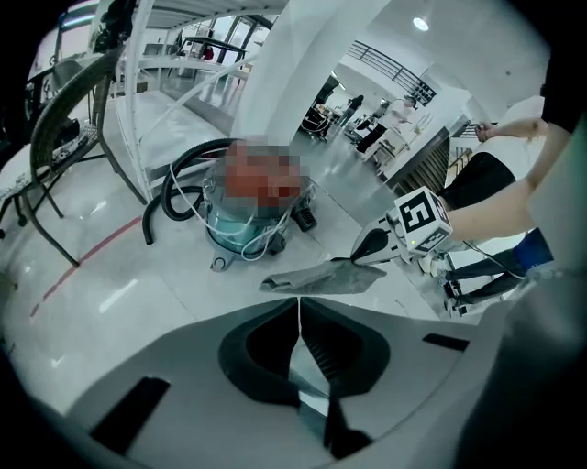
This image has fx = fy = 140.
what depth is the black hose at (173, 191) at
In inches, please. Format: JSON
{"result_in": 22.1}
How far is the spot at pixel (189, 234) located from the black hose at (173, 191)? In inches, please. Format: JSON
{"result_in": 10.5}
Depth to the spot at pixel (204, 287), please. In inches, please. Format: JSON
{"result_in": 18.6}
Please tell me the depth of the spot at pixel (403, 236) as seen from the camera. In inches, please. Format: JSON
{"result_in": 8.1}
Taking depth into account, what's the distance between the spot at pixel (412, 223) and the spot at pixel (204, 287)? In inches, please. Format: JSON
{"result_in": 25.9}
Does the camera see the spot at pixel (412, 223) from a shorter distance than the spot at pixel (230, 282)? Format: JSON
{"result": true}
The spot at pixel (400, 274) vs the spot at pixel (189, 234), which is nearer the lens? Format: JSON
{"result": "spot at pixel (189, 234)"}
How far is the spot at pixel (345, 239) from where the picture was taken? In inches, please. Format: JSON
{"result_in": 27.0}
